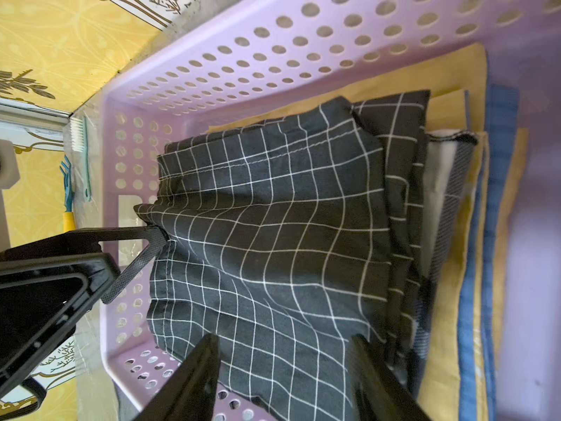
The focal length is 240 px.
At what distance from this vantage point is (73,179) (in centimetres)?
54.0

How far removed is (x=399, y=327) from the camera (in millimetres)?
99

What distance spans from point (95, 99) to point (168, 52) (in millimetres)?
436

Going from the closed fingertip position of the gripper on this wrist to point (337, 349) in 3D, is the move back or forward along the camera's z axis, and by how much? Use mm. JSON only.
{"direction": "forward", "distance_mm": 33}

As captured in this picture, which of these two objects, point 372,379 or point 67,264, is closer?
point 372,379

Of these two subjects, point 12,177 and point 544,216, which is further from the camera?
point 12,177

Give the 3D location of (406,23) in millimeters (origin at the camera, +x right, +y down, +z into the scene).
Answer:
(59, -82, 112)

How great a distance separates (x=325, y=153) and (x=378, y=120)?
0.091 feet

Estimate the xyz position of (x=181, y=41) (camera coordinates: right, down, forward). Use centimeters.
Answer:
(-6.2, -9.7, 14.6)

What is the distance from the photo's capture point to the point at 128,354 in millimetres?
244

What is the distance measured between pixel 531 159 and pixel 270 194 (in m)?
0.14

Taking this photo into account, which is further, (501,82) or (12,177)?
(12,177)

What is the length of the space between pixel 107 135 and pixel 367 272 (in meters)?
0.26

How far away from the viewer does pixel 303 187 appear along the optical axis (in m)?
0.14

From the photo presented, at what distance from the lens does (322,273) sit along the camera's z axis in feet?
0.35

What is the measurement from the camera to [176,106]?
232mm

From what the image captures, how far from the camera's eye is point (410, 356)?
0.11 metres

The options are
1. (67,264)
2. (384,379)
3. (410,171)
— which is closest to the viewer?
(384,379)

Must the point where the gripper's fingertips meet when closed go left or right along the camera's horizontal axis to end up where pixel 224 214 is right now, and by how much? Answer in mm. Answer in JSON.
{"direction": "left", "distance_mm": 38}

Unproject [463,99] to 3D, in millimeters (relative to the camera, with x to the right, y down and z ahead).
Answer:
(90, -51, 118)

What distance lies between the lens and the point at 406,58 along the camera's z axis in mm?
137

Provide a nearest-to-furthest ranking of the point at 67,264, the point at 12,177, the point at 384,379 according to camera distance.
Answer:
1. the point at 384,379
2. the point at 67,264
3. the point at 12,177

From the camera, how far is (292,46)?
0.14 m

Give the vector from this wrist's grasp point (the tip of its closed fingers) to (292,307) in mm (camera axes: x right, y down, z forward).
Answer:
(7, -5, 24)

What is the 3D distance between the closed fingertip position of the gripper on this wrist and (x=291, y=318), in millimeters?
49

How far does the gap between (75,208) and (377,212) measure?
66.9cm

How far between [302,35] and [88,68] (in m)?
0.48
